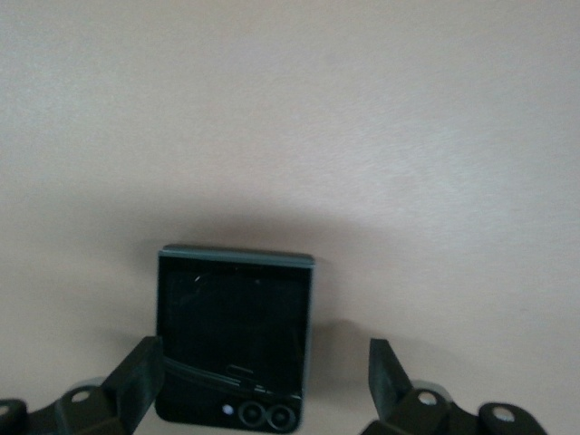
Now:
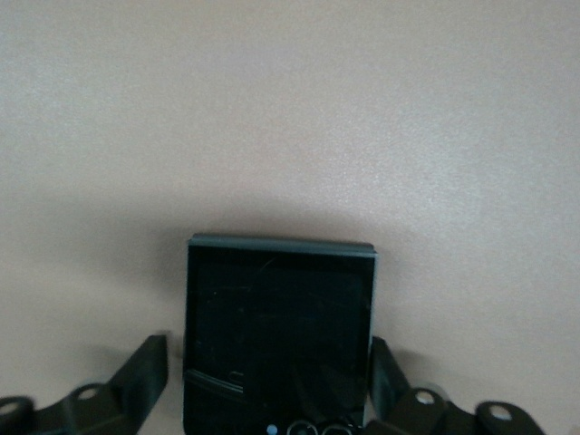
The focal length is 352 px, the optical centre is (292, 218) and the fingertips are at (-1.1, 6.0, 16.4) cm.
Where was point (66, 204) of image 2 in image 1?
[65, 201]
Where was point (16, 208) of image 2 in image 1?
[22, 203]
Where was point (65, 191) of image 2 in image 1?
[66, 187]
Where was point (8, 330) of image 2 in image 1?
[21, 313]
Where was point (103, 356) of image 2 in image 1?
[106, 337]
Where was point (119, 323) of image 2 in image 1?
[118, 309]
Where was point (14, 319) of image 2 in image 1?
[26, 303]
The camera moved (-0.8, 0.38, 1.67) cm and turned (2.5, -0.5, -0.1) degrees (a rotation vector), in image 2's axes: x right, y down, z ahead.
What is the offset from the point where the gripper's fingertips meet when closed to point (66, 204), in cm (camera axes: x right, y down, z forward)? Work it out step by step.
In image 1: (65, 201)
Lens distortion: small, but the point shifts too little to triangulate reliably
Depth by eye ≈ 15.3 cm
Right of the camera = (x − centre x) × depth / focal length = (66 − 292) × 15.3 / 352 = -9.8 cm
Down from the camera = (y − centre y) × depth / focal length = (204 − 218) × 15.3 / 352 = -0.6 cm
Offset = (right, down, depth) − fingertips = (-9.8, -0.6, 15.3) − (-1.1, 6.0, 16.4) = (-8.7, -6.6, -1.1) cm
Between the fingers? no
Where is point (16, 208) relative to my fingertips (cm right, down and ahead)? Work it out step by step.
In image 1: (22, 203)
Lens distortion: small
Without the rotation = (22, 203) rotated by (-2.5, 0.5, 0.1) degrees = (27, 218)
Shift in x = 27 − 16 = 11 px
Pixels from centre = 27 − 292 = -265 px
Depth = (focal length × move right − pixels from centre × move ahead) / shift = (352 × (-0.8) − (-265) × 1.67) / 11 = (-281.6 − (-442.55)) / 11 = 160.95 / 11 = 14.6 cm
Right of the camera ≈ -11.6 cm
Down from the camera ≈ -0.4 cm
Offset = (right, down, depth) − fingertips = (-11.6, -0.4, 14.6) − (-1.1, 6.0, 16.4) = (-10.5, -6.4, -1.8) cm
Between the fingers? no
